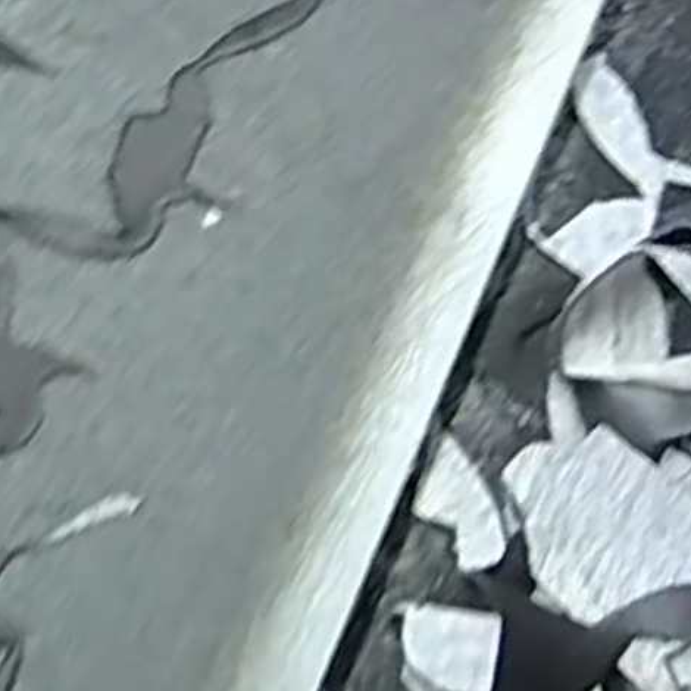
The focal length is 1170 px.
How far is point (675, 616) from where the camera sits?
43.1 cm

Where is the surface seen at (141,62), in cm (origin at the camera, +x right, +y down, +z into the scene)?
(-8.5, -11.8, 48.1)

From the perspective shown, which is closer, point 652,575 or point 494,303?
point 652,575

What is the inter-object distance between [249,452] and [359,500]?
0.045 meters

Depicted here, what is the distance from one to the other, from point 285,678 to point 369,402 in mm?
101

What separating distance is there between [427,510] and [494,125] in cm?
15.7

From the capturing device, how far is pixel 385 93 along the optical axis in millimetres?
478

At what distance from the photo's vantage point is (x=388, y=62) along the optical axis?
0.480 metres

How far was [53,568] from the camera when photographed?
442 mm

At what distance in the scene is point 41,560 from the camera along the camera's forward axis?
17.42 inches

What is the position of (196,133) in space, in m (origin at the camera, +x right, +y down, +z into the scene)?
(-0.061, -0.087, 0.476)

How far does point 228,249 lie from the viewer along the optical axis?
467 mm

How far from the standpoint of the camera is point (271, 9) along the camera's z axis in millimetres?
485

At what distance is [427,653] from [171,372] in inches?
5.56

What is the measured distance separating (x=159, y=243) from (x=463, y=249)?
0.397ft

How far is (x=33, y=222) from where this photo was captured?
0.470 meters

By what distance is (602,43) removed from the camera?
51.4cm

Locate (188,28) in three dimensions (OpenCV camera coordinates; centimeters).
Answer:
(-6.6, -13.3, 48.4)

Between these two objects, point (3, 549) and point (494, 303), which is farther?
point (494, 303)

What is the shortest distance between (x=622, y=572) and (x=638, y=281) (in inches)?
4.58
